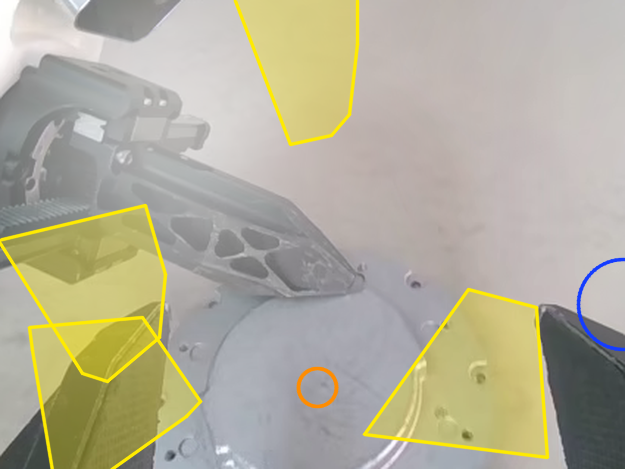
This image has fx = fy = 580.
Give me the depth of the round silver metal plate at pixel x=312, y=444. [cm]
Approximately 15.7 cm
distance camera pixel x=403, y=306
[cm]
Approximately 18.2 cm
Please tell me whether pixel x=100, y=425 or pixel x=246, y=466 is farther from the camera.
Pixel x=246, y=466
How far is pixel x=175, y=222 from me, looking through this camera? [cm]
Approximately 16.1 cm
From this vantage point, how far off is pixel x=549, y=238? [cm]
Approximately 21.1 cm
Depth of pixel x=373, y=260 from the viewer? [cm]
Approximately 19.7 cm
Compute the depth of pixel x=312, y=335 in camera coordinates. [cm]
Approximately 17.3 cm
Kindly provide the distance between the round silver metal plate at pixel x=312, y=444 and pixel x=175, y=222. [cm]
Approximately 7.1 cm
